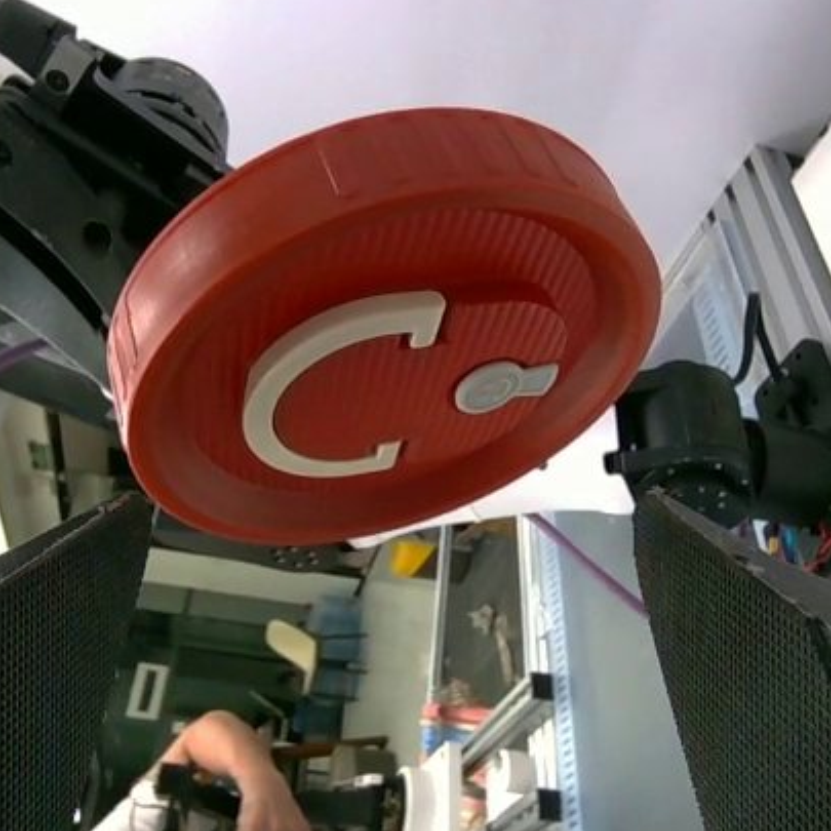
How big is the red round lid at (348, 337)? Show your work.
Real size ~ 10.2 cm
Edge pixels: (127, 448), (621, 201)
Size in pixels = sqrt((621 - 127)**2 + (448 - 201)**2) = 552 px
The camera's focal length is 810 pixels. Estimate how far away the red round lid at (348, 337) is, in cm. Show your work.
Distance = focal length * real size / size in pixels = 810 * 10.2 / 552 = 15.0 cm
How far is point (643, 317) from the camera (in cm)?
17.4
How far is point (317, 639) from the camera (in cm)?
466.4
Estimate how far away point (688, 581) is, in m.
0.122
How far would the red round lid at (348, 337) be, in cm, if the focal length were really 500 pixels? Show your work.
Distance = focal length * real size / size in pixels = 500 * 10.2 / 552 = 9.2 cm
